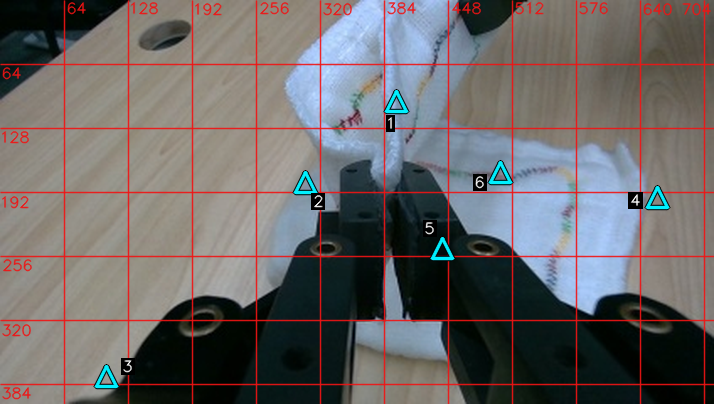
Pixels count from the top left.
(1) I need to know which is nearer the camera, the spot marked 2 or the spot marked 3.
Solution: the spot marked 3
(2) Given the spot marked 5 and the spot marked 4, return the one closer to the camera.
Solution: the spot marked 5
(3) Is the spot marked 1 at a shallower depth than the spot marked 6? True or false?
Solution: true
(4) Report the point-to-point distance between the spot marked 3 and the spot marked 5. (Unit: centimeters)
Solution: 17.9 centimetres
